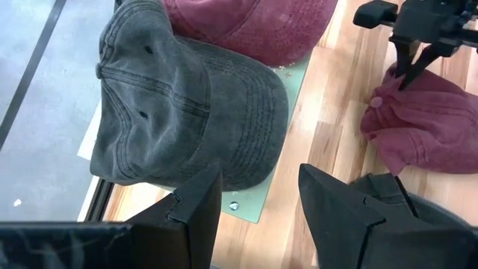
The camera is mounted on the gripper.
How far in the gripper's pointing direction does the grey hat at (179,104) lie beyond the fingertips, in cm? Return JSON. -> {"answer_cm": 11.0}
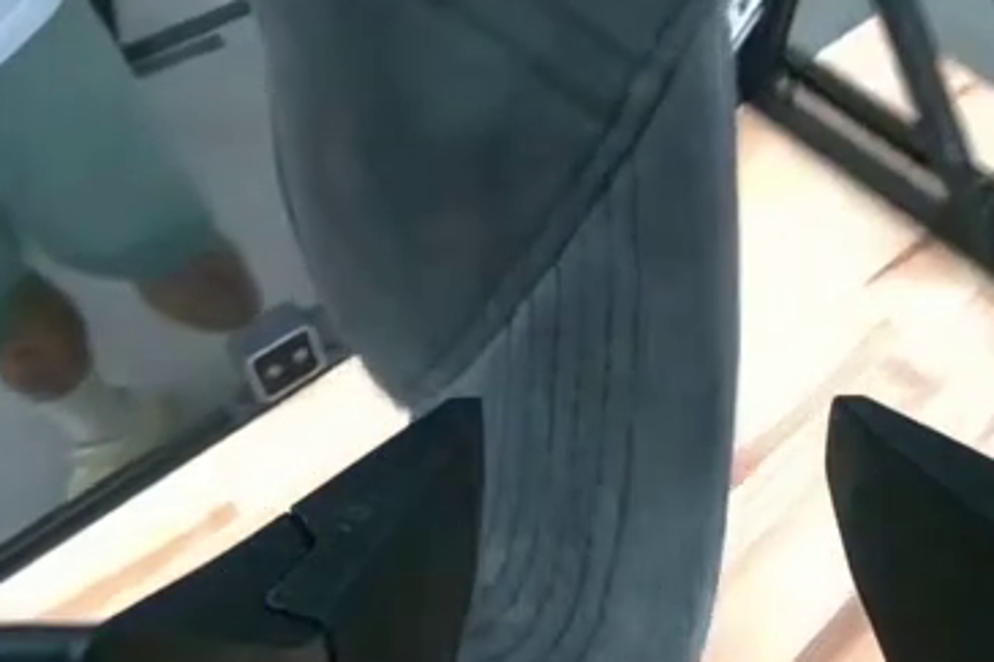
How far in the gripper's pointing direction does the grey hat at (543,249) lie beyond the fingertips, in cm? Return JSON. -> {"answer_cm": 3.6}
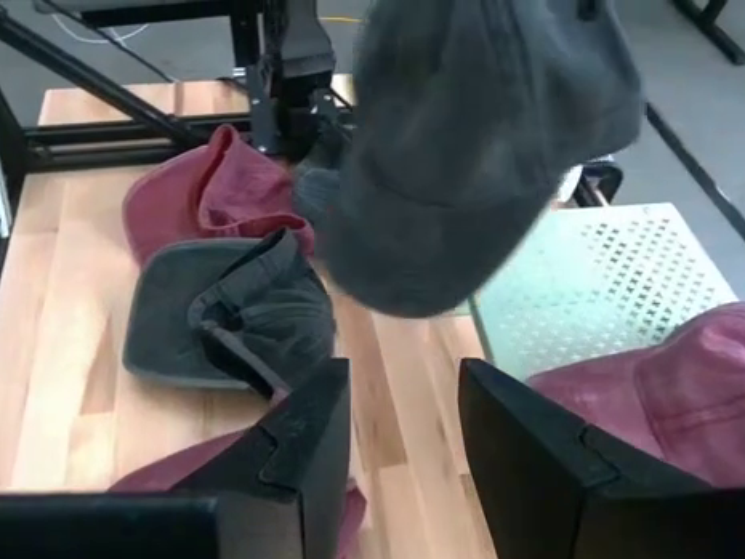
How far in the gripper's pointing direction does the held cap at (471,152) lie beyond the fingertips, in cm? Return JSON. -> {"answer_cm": 14.8}
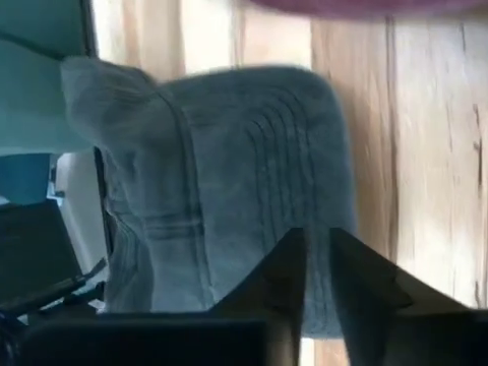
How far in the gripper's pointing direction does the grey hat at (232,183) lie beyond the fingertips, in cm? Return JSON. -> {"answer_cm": 3.5}
